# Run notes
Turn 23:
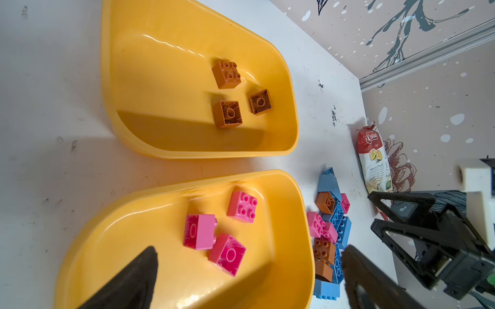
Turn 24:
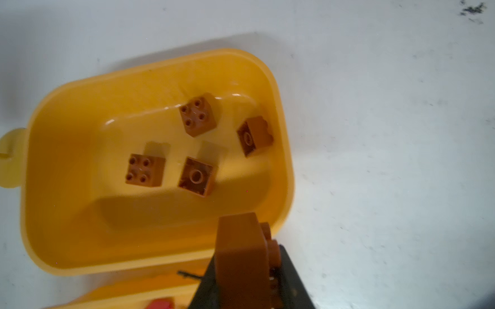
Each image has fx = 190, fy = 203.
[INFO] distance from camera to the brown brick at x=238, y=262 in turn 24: 2.7 inches
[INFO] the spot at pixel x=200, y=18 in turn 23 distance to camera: 8.6 inches
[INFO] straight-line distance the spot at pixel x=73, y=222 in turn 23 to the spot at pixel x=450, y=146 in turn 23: 35.4 inches
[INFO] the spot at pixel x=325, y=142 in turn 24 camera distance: 8.5 inches
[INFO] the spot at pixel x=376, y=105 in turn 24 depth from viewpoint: 8.4 inches
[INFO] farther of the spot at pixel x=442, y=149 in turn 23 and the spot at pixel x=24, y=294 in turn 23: The spot at pixel x=442, y=149 in turn 23
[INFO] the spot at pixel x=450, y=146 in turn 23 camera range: 23.3 inches
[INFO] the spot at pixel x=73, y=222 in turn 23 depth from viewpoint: 6.4 inches
